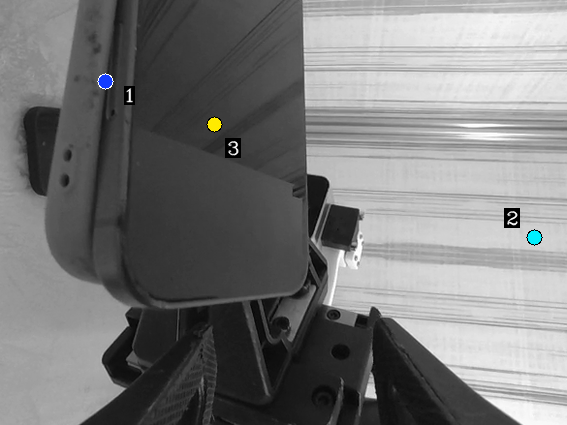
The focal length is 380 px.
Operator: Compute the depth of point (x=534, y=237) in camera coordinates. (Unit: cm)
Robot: 68.5 cm
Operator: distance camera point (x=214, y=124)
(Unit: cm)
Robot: 8.7 cm
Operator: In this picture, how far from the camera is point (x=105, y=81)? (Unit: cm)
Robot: 6.6 cm
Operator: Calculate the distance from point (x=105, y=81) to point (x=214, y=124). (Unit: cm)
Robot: 2.6 cm
